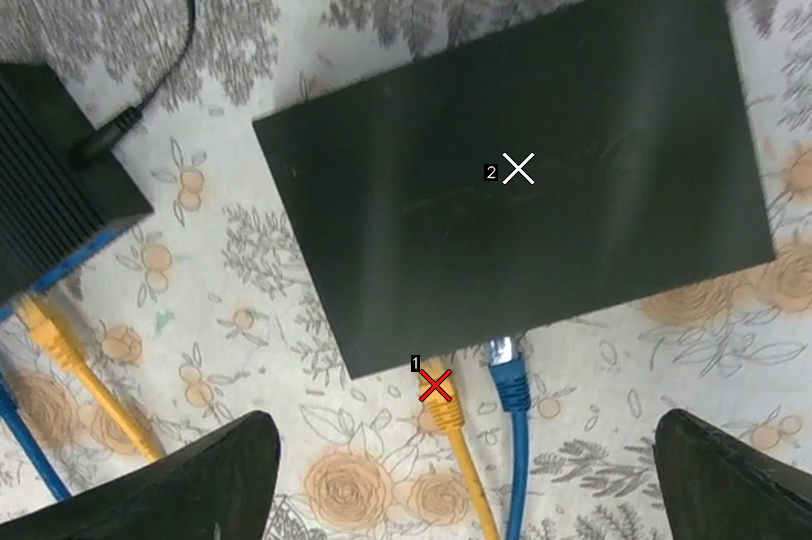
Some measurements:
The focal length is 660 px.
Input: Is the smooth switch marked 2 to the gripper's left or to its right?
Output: Right
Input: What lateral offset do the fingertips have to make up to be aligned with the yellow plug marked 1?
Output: Left by 0.012 m
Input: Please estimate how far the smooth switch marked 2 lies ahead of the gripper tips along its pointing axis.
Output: 0.106 m
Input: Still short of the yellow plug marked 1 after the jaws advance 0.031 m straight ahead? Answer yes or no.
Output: Yes
